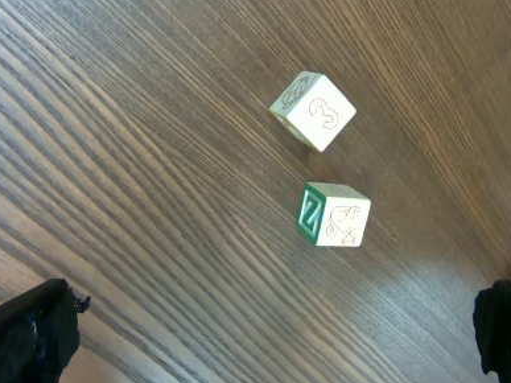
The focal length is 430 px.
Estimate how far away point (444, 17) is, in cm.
27.4
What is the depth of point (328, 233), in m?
0.244
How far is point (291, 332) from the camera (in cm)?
29.1
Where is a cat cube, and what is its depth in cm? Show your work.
Location: (313, 110)
Opposite edges: (289, 84), (337, 133)
Size in the image = sqrt((337 - 289)**2 + (133 - 84)**2) = 69 px
True size ~ 3.9 cm
Distance = focal length * true size / size in the image = 430 * 3.9 / 69 = 24.3 cm
